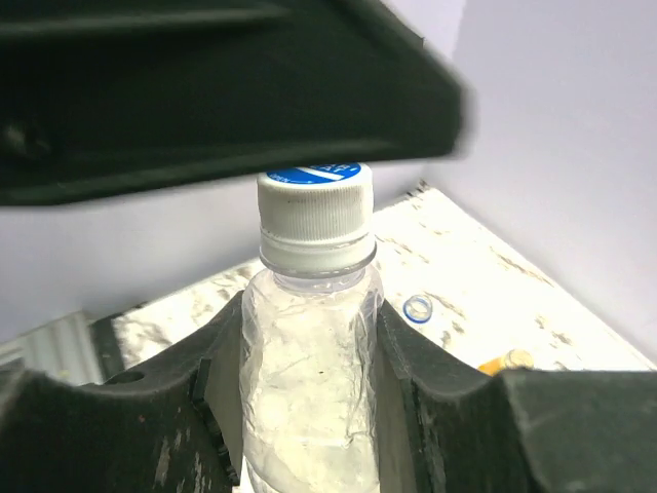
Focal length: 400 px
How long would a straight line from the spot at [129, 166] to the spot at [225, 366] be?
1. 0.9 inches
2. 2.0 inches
2. 2.0 inches
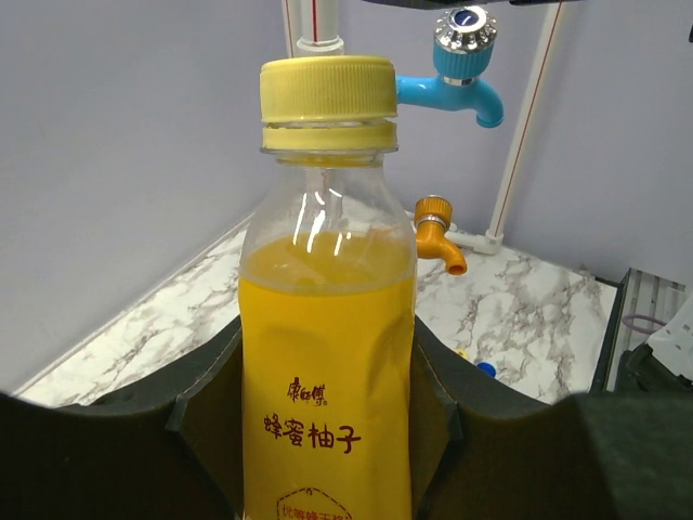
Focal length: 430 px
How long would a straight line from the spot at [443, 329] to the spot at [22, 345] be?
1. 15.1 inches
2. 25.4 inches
2. 25.4 inches
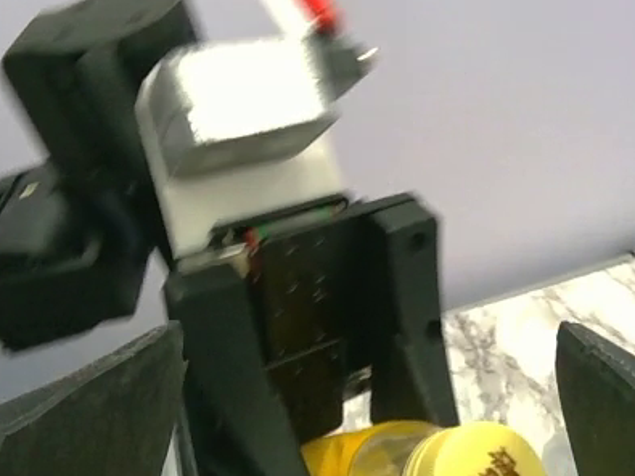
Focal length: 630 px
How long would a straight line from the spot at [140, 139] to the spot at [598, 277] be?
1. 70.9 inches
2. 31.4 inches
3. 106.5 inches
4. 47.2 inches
2. 31.4 inches
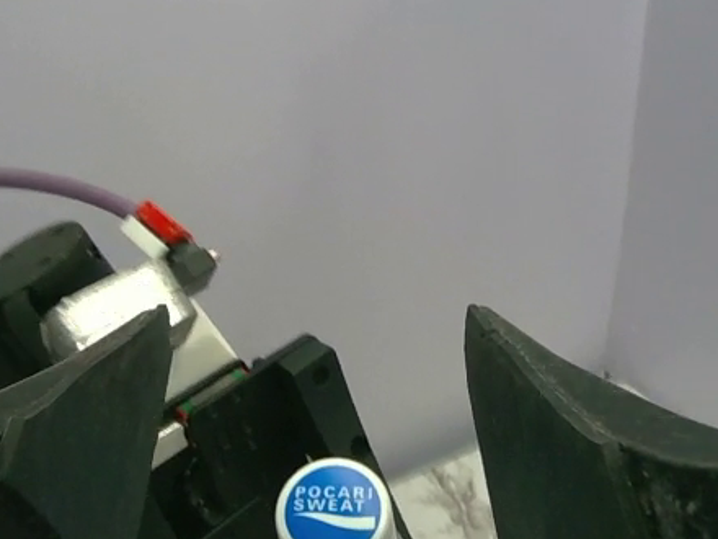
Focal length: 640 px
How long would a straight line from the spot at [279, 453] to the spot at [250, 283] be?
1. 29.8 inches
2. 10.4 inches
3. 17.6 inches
3. 17.6 inches
